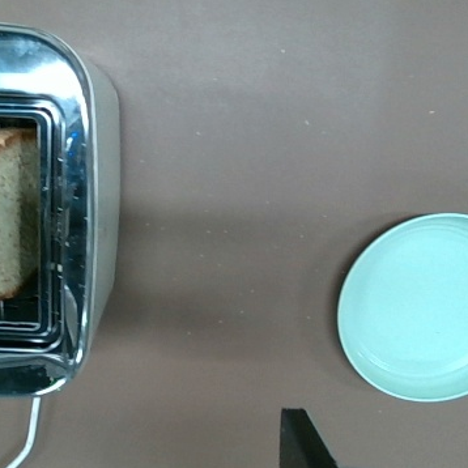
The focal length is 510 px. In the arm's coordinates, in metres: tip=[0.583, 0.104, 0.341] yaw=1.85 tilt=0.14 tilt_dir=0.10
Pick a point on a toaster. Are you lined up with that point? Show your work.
Toaster: at (89, 237)
Where the gripper would land: (163, 211)
Gap right in the picture ~ -0.043 m
Gap up in the picture ~ 0.017 m (measured in the arm's xy plane; from this camera angle, the point appears below the landing spot)
Picture right, in the arm's axes = (cos(yaw), sin(yaw)) = (cos(1.85), sin(1.85)) = (-0.276, 0.961)
Picture up, in the arm's axes = (-sin(yaw), cos(yaw)) = (-0.961, -0.276)
Move = gap right * picture right + gap up * picture up = -0.043 * (-0.276, 0.961) + 0.017 * (-0.961, -0.276) = (-0.004, -0.046) m
Goal = tip + move = (0.583, 0.104) + (-0.004, -0.046) = (0.579, 0.058) m
Length of the move = sqrt((-0.004)**2 + (-0.046)**2) = 0.046 m
Lined up (within 0.02 m)? 0.046 >= 0.02, so no
